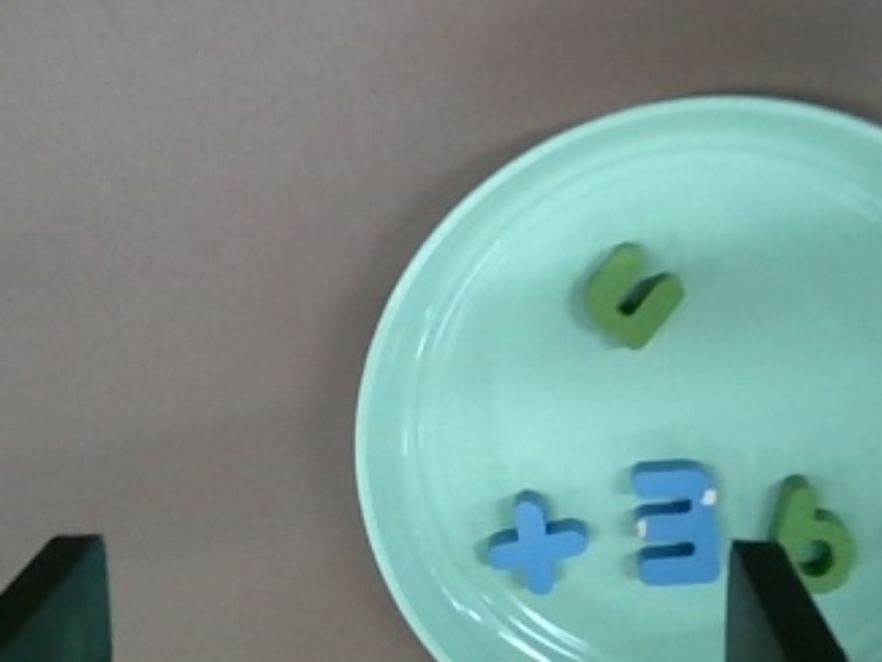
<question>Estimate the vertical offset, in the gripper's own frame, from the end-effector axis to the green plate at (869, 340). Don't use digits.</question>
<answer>Up ten millimetres</answer>
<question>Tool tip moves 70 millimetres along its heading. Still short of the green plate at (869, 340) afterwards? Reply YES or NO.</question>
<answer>YES</answer>
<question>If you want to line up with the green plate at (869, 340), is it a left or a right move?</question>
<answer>Right</answer>
